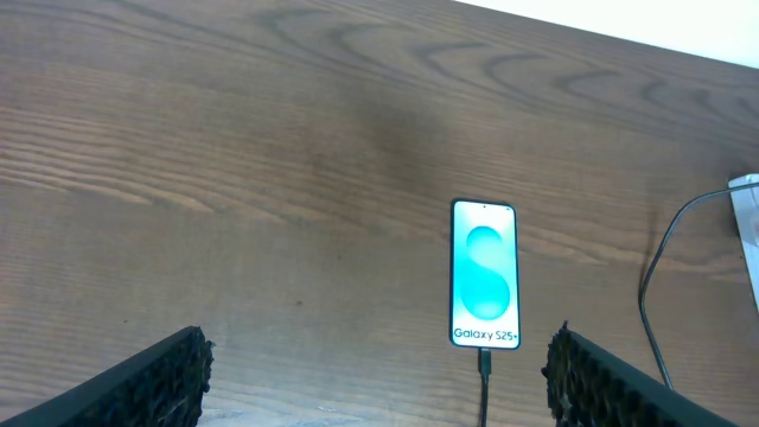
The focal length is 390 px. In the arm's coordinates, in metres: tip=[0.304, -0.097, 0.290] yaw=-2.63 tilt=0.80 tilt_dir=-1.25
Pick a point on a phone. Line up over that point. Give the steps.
Phone: at (486, 326)
Going straight down, the gripper lands at: (320, 346)
Gap right in the image ≈ 0.169 m
Gap up in the image ≈ 0.021 m
Image right, in the arm's axes = (cos(yaw), sin(yaw)) = (cos(-2.63), sin(-2.63)) = (-0.872, -0.490)
Image up, in the arm's axes = (-sin(yaw), cos(yaw)) = (0.490, -0.872)
Move = gap right × image right + gap up × image up = 0.169 × (-0.872, -0.490) + 0.021 × (0.490, -0.872) = (-0.137, -0.101) m
Goal = tip + move = (0.304, -0.097) + (-0.137, -0.101) = (0.167, -0.198) m
Distance to move = √((-0.137)² + (-0.101)²) = 0.170 m
Lined up to begin with (within 0.02 m)? 0.170 ≥ 0.02, so no
